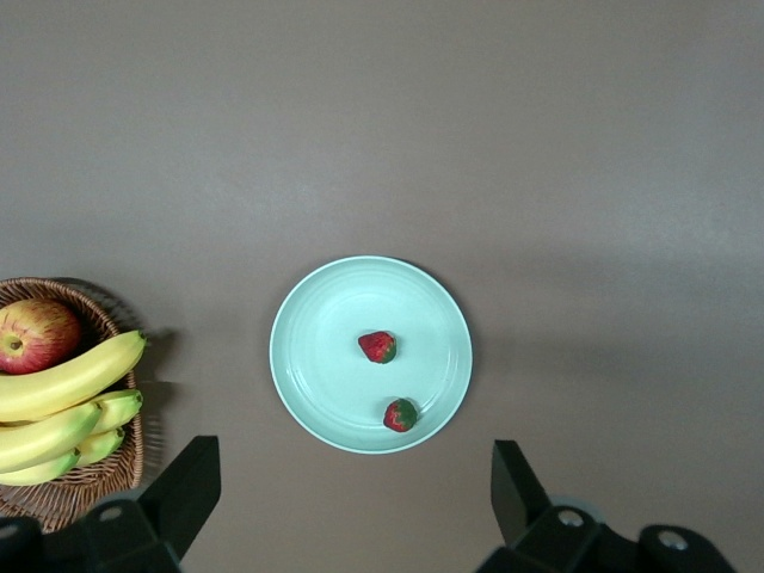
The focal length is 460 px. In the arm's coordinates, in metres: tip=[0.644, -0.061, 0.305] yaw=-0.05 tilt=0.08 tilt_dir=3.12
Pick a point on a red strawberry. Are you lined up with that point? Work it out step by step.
Red strawberry: pixel (377, 345)
Where the gripper would land: (399, 326)
Error right in the image ≈ -0.019 m
Error up in the image ≈ -0.015 m
Image right, in the arm's axes = (cos(yaw), sin(yaw)) = (cos(-0.05), sin(-0.05)) = (0.999, -0.050)
Image up, in the arm's axes = (-sin(yaw), cos(yaw)) = (0.050, 0.999)
Move = error right * image right + error up * image up = -0.019 * (0.999, -0.050) + (-0.015) * (0.050, 0.999) = (-0.020, -0.014) m
Goal = tip + move = (0.644, -0.061) + (-0.020, -0.014) = (0.624, -0.075) m
Distance to move = sqrt((-0.020)^2 + (-0.014)^2) = 0.024 m
Lined up (within 0.02 m)? 0.024 >= 0.02, so no
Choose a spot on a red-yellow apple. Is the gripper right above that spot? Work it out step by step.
Red-yellow apple: pixel (41, 331)
Where the gripper would land: (399, 326)
Error right in the image ≈ -0.335 m
Error up in the image ≈ 0.006 m
Image right, in the arm's axes = (cos(yaw), sin(yaw)) = (cos(-0.05), sin(-0.05)) = (0.999, -0.050)
Image up, in the arm's axes = (-sin(yaw), cos(yaw)) = (0.050, 0.999)
Move = error right * image right + error up * image up = -0.335 * (0.999, -0.050) + 0.006 * (0.050, 0.999) = (-0.334, 0.023) m
Goal = tip + move = (0.644, -0.061) + (-0.334, 0.023) = (0.310, -0.038) m
Distance to move = sqrt((-0.334)^2 + 0.023^2) = 0.335 m
Lined up (within 0.02 m)? 0.335 >= 0.02, so no
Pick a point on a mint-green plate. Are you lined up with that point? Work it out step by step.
Mint-green plate: pixel (336, 393)
Where the gripper would land: (399, 326)
Error right in the image ≈ -0.067 m
Error up in the image ≈ -0.070 m
Image right, in the arm's axes = (cos(yaw), sin(yaw)) = (cos(-0.05), sin(-0.05)) = (0.999, -0.050)
Image up, in the arm's axes = (-sin(yaw), cos(yaw)) = (0.050, 0.999)
Move = error right * image right + error up * image up = -0.067 * (0.999, -0.050) + (-0.070) * (0.050, 0.999) = (-0.070, -0.067) m
Goal = tip + move = (0.644, -0.061) + (-0.070, -0.067) = (0.574, -0.128) m
Distance to move = sqrt((-0.070)^2 + (-0.067)^2) = 0.097 m
Lined up (within 0.02 m)? 0.097 >= 0.02, so no
